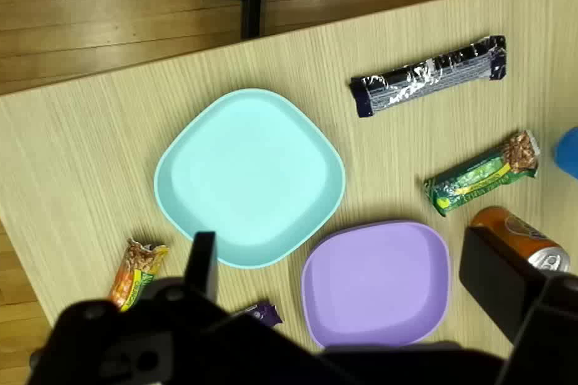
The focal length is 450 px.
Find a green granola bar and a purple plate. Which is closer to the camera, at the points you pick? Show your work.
Green granola bar: at (506, 163), depth ≈ 51.7 cm
Purple plate: at (376, 270), depth ≈ 57.9 cm
Compare the depths: 51.7 < 57.9
Answer: green granola bar
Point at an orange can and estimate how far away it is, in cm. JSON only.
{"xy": [533, 245], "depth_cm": 47.9}
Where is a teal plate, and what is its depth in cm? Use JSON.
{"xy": [248, 178], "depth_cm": 52.0}
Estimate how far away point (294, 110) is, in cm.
46.5
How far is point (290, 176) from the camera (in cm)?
52.3
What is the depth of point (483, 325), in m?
0.63
